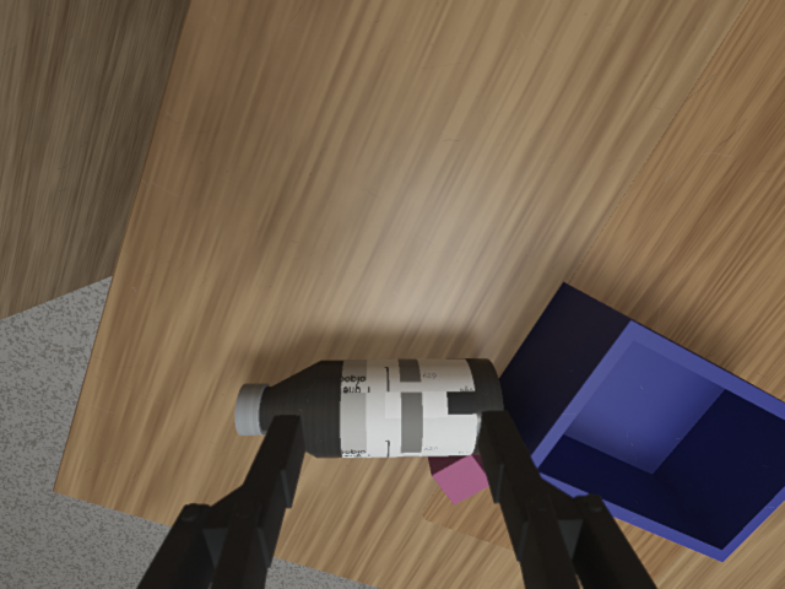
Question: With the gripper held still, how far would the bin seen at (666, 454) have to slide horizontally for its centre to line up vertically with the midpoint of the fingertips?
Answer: 16.7 centimetres.

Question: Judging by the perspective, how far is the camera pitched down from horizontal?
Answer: 72 deg.

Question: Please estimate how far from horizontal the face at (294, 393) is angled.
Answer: 60 deg.

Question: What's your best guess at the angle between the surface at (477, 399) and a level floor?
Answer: 40 deg.

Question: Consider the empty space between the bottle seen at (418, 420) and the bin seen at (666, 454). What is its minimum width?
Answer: 0.5 centimetres.

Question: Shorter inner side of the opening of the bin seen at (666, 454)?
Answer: 8.5 centimetres.

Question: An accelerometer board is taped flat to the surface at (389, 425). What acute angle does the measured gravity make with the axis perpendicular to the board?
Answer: 14 deg.

